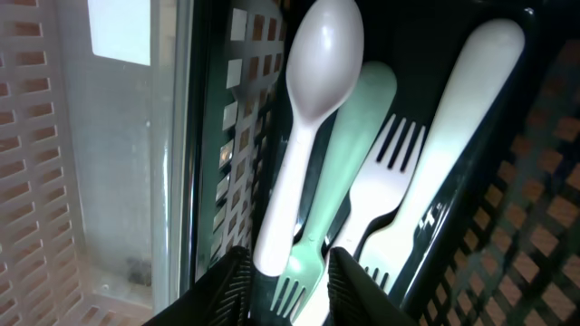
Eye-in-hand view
jaw tips to the white utensil handle located at (490, 53) forward along the gripper's pointing direction	5.9cm
left or right from the gripper to the white fork located at (381, 182)	Right
sideways offset of the white utensil handle located at (490, 53) from fingertips	Right 8.5cm
up-down alignment to the white utensil handle located at (490, 53), tool frame	Up 6.2cm
the white fork located at (381, 182) distance along gripper axis	6.2cm
